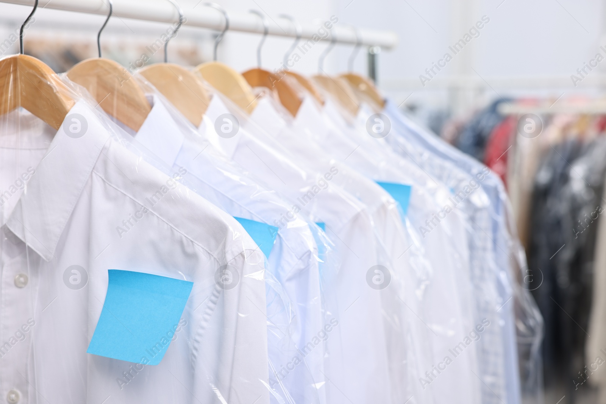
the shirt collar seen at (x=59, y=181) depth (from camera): 58.9 centimeters.
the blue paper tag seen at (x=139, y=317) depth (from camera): 56.7 centimeters.
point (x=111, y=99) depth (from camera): 64.8 centimeters.
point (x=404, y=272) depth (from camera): 68.0 centimeters.
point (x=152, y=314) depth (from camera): 56.6 centimeters.
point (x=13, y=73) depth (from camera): 60.3 centimeters.
